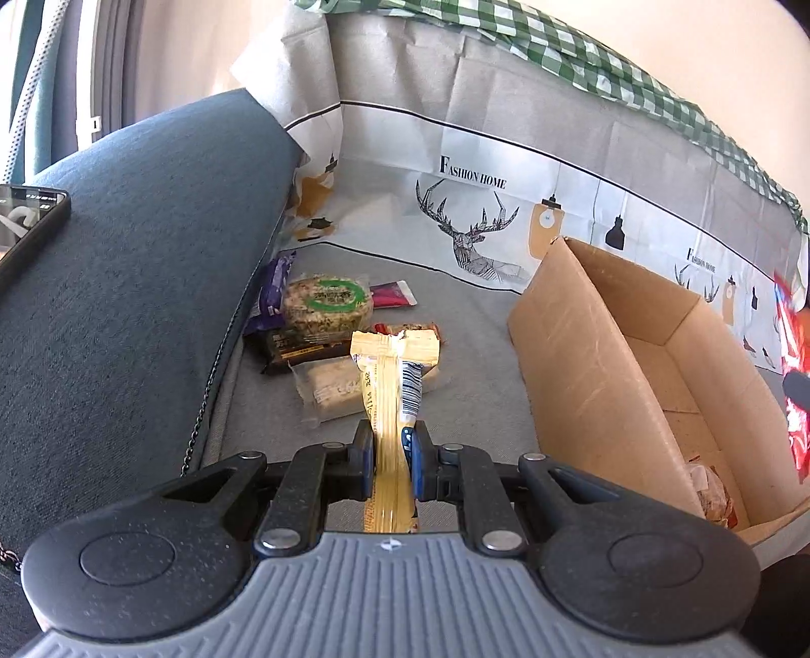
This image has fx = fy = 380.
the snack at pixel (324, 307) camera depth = 31.6 cm
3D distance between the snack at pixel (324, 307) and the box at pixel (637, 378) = 25.0 cm
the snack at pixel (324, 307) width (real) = 7.9 cm
